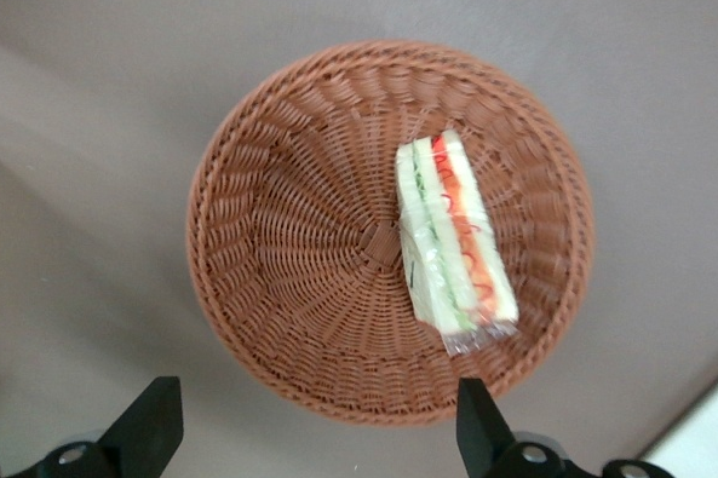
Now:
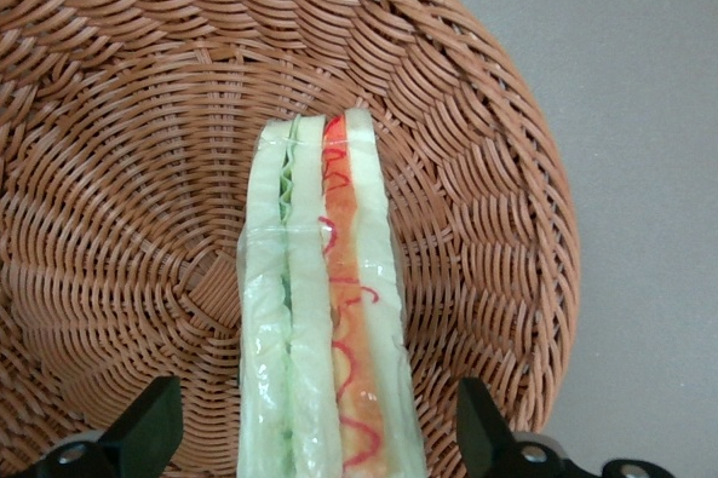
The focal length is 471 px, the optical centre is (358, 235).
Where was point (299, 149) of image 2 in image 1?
[421, 159]
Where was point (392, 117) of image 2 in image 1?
[468, 130]
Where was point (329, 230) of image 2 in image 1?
[448, 200]
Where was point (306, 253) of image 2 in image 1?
[439, 213]
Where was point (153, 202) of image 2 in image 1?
[338, 201]
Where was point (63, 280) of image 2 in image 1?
[292, 253]
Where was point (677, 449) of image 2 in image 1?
[689, 310]
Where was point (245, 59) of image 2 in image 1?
[379, 112]
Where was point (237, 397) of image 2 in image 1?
[397, 308]
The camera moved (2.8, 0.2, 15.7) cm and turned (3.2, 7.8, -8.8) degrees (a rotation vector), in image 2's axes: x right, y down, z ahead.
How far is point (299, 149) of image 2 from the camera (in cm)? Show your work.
In image 1: (421, 159)
Lens distortion: small
Without the rotation = (421, 159) rotated by (-3.2, -7.8, 8.8) degrees = (365, 192)
Shift in x = 365 - 299 = 66 px
Pixels from centre = 365 - 358 = 7 px
Depth = (focal length × move right - pixels from centre × move ahead) / shift = (471 × 2.8 - 7 × 15.7) / 66 = (1318.8 - 109.9) / 66 = 1208.9 / 66 = 18.3 cm
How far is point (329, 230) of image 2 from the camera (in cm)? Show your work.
In image 1: (448, 200)
Lens distortion: small
Without the rotation = (448, 200) rotated by (-3.2, -7.8, 8.8) degrees = (385, 236)
Shift in x = 385 - 329 = 56 px
Pixels from centre = 385 - 358 = 27 px
Depth = (focal length × move right - pixels from centre × move ahead) / shift = (471 × 2.8 - 27 × 15.7) / 56 = (1318.8 - 423.9) / 56 = 894.9 / 56 = 16.0 cm
